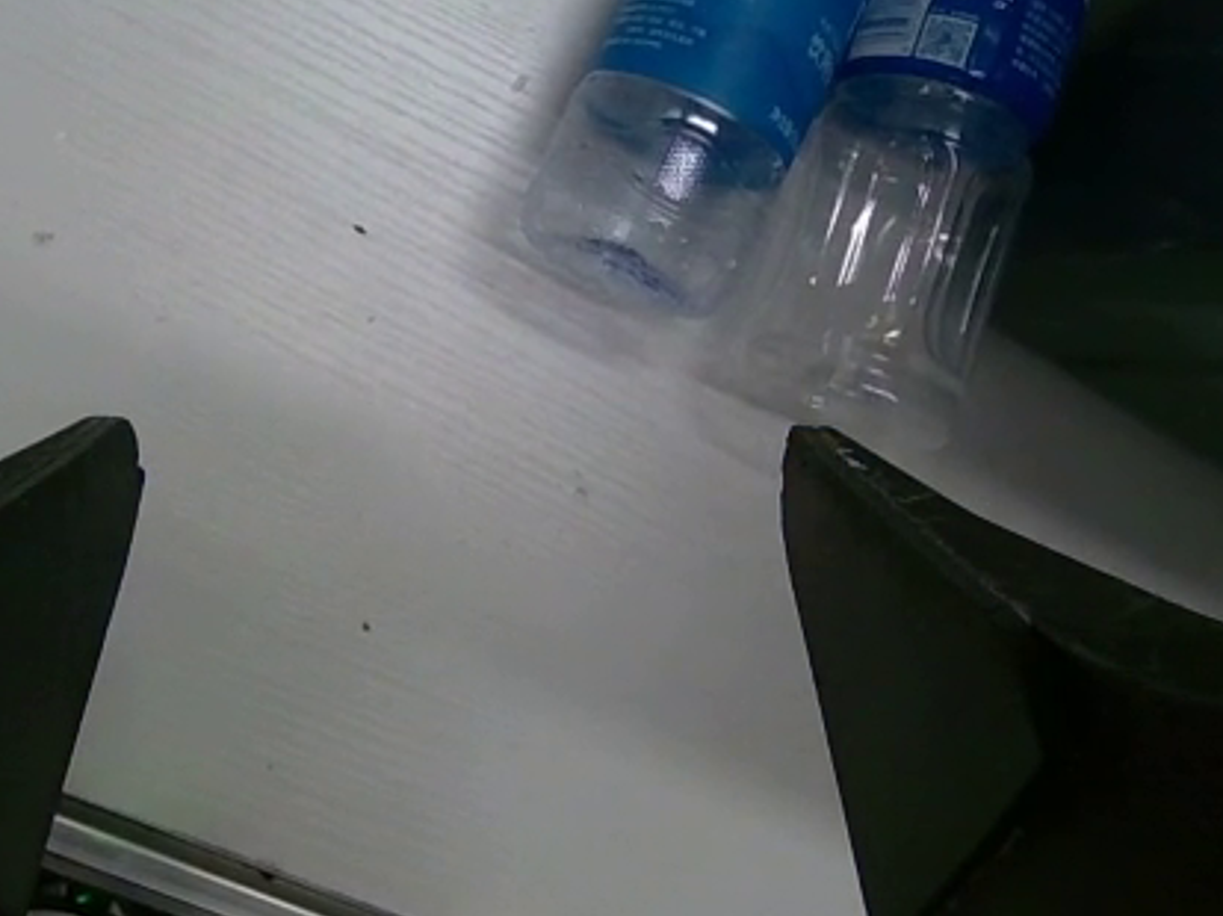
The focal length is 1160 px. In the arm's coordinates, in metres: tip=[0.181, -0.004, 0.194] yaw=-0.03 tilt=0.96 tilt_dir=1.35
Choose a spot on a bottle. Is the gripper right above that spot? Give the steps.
Bottle: pixel (689, 113)
Where the gripper would land: (312, 408)
Offset right in the image ≈ 0.089 m
Offset up in the image ≈ 0.076 m
Image right, in the arm's axes = (cos(yaw), sin(yaw)) = (cos(-0.03), sin(-0.03)) = (1.000, -0.030)
Image up, in the arm's axes = (-sin(yaw), cos(yaw)) = (0.030, 1.000)
Move = offset right * image right + offset up * image up = 0.089 * (1.000, -0.030) + 0.076 * (0.030, 1.000) = (0.091, 0.073) m
Target = tip + move = (0.181, -0.004) + (0.091, 0.073) = (0.272, 0.069) m
Distance to move = sqrt(0.091^2 + 0.073^2) = 0.117 m
Lined up (within 0.02 m)? 0.117 >= 0.02, so no
